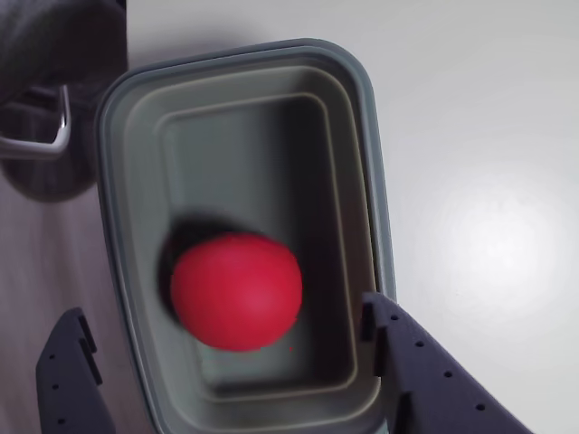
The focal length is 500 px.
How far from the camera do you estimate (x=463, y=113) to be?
0.885 ft

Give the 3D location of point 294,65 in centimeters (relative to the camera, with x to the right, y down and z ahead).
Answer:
(-1.3, -6.4, 20.6)

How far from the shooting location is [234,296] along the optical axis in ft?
0.655

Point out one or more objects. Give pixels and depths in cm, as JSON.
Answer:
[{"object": "grey container", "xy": [237, 127], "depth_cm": 25.3}]

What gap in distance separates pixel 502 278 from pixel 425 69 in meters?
0.128

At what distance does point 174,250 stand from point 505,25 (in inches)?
9.27

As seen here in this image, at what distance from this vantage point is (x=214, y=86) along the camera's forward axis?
0.718 feet

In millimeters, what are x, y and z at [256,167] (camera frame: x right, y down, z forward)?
(-36, -24, 255)

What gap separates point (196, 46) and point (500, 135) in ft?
0.608

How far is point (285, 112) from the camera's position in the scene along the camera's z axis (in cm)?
25.2

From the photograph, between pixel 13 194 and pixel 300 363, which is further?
pixel 13 194

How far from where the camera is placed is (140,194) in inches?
8.56

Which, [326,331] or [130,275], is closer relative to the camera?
[130,275]

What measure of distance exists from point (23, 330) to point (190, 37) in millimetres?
1022

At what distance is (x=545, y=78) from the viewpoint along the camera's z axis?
269 mm

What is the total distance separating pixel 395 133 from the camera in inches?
10.63

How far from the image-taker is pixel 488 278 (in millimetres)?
267

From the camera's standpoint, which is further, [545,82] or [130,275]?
[545,82]
